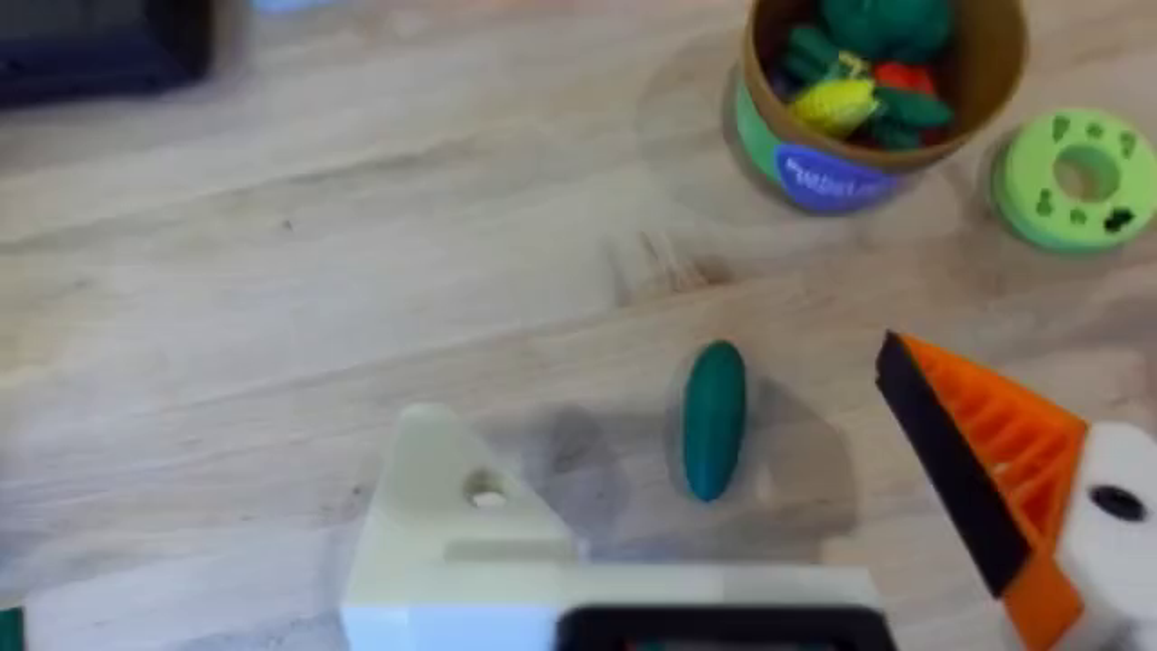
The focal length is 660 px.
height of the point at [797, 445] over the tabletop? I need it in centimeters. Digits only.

0.0

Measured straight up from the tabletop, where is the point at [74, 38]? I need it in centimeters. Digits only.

5.4

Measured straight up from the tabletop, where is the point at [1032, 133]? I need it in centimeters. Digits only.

1.9

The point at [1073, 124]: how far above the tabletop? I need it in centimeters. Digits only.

2.0

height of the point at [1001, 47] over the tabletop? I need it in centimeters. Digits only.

8.5

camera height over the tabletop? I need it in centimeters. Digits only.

39.6

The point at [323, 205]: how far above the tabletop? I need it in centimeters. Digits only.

0.0

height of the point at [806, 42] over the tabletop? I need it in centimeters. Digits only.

7.5

